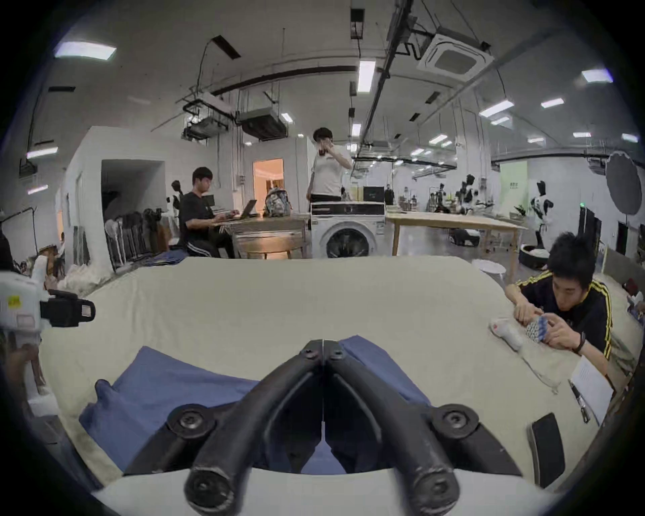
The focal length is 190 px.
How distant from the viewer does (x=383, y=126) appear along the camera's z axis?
7216 mm

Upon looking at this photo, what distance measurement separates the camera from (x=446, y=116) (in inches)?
186.34

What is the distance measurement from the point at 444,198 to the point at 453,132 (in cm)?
272.8

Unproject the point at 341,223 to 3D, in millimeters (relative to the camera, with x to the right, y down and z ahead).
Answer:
(146, -272, 1473)

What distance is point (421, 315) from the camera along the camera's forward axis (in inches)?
19.43

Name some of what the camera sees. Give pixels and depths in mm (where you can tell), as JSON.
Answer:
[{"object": "shirt", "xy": [181, 388], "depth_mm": 256}, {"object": "sock", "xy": [510, 334]}, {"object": "black phone", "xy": [547, 445]}, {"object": "paper", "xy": [590, 383]}, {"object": "person", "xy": [572, 306]}]

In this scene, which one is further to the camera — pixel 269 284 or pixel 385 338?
pixel 269 284

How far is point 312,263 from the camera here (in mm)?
965

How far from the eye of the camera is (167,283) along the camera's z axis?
694 millimetres

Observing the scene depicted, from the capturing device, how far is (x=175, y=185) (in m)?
2.94

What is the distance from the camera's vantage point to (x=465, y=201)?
3316 millimetres

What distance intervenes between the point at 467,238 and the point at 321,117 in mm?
7562

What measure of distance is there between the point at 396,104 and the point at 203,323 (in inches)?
367.36

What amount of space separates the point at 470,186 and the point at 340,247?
3.74 metres

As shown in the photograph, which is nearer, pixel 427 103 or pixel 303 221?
pixel 303 221

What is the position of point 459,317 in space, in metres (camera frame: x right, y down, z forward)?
(0.405, 0.177, 0.453)

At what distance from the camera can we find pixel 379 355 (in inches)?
14.11

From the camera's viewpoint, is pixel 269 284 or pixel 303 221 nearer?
pixel 269 284
